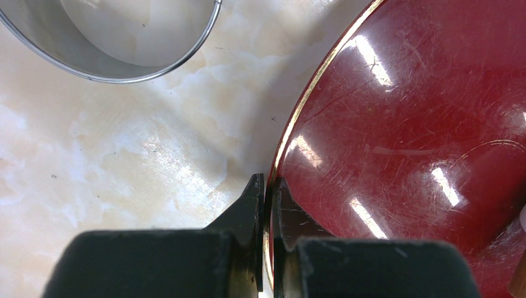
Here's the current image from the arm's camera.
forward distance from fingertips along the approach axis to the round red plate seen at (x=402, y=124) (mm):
23
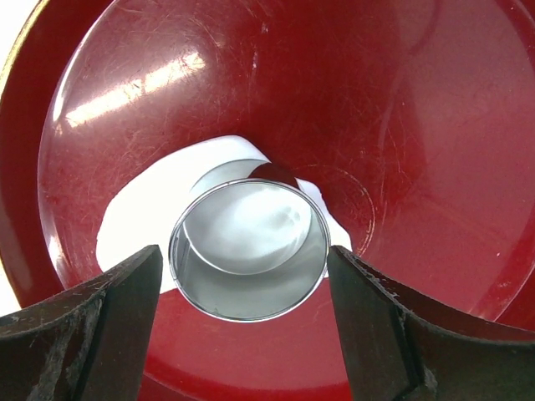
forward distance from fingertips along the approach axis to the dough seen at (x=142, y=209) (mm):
36
